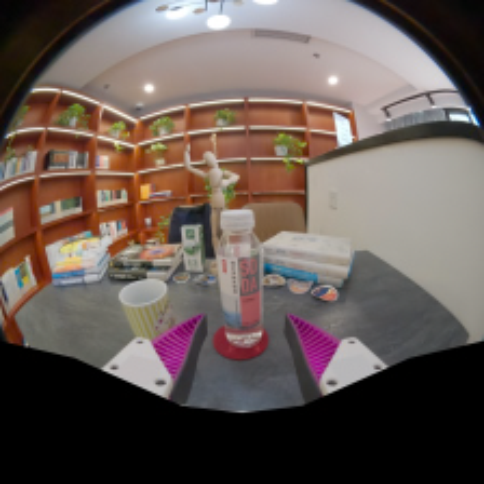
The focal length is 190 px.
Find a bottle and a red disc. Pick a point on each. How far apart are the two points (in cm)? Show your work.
Bottle: pixel (238, 253), depth ≈ 19.7 cm
Red disc: pixel (221, 342), depth ≈ 25.8 cm
Difference in the image plane ≈ 14.5 cm
Depth difference = 25.8 - 19.7 = 6.1 cm
Distance = sqrt(difference in the image plane^2 + depth difference^2) = sqrt(14.5^2 + 6.1^2) = 15.7 cm
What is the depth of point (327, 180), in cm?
96.1
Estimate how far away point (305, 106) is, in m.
1.98
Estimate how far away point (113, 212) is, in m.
2.11
